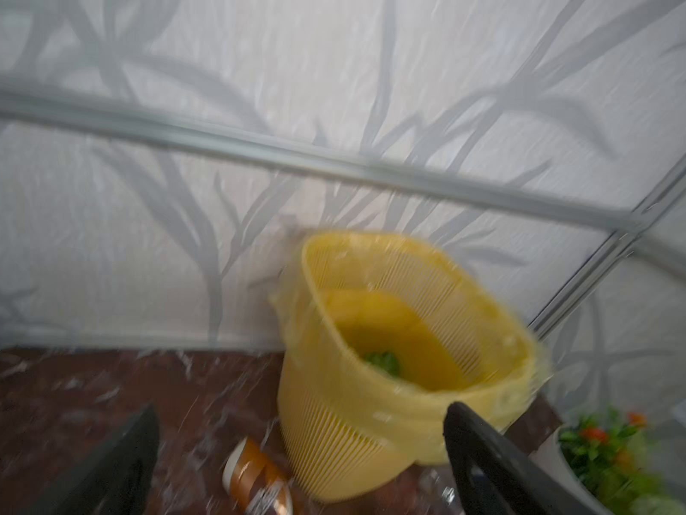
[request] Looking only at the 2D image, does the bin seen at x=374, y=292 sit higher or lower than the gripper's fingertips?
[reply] higher
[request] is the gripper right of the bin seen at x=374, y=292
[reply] no
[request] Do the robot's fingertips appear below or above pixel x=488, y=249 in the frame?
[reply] below
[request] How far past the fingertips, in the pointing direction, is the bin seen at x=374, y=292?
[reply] about 0.36 m
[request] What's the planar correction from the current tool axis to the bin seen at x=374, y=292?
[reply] 0.13 m right and 0.19 m down
